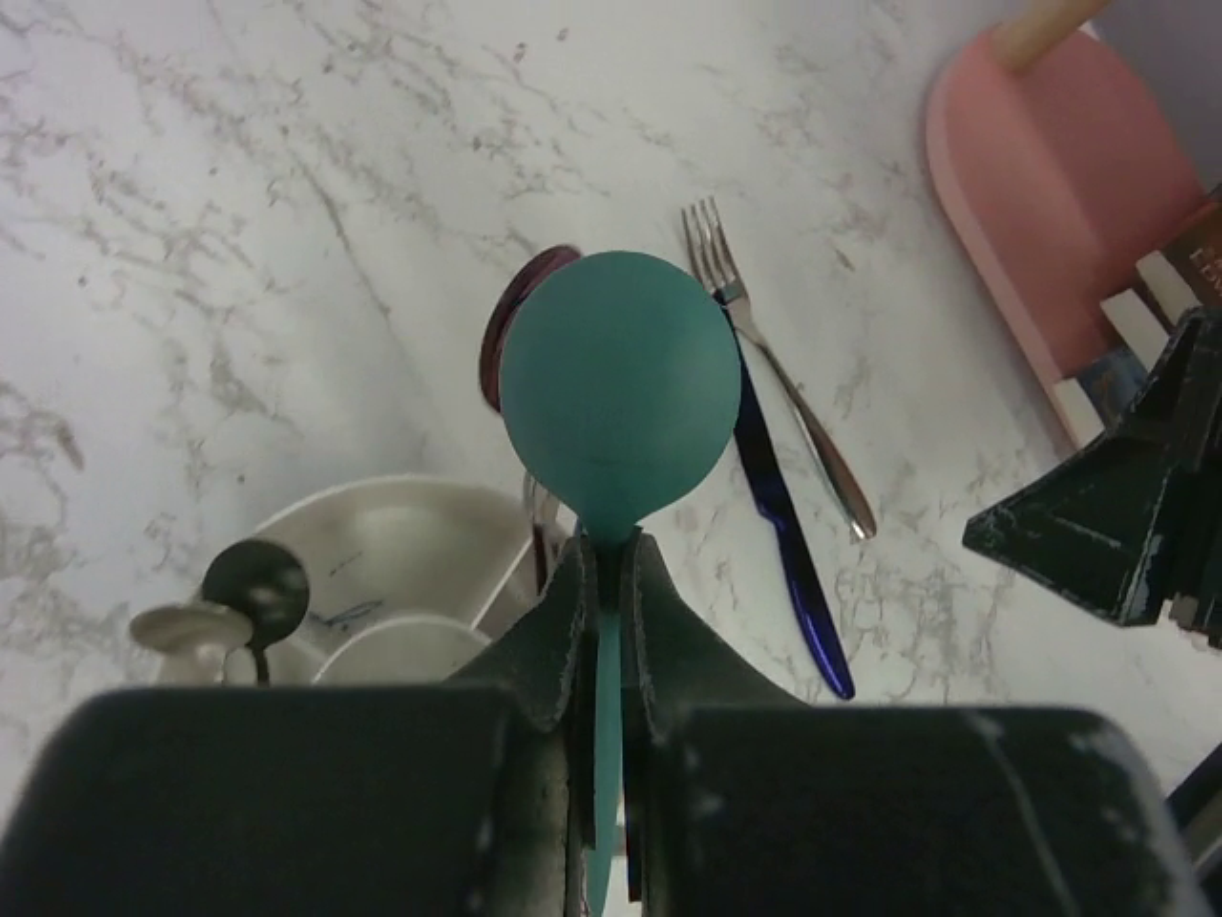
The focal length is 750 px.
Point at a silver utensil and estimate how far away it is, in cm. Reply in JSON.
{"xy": [715, 266], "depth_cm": 39.0}
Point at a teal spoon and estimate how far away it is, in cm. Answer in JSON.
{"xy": [621, 354], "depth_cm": 12.6}
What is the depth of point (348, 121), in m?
0.348
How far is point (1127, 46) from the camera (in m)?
0.474
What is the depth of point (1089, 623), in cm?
42.9
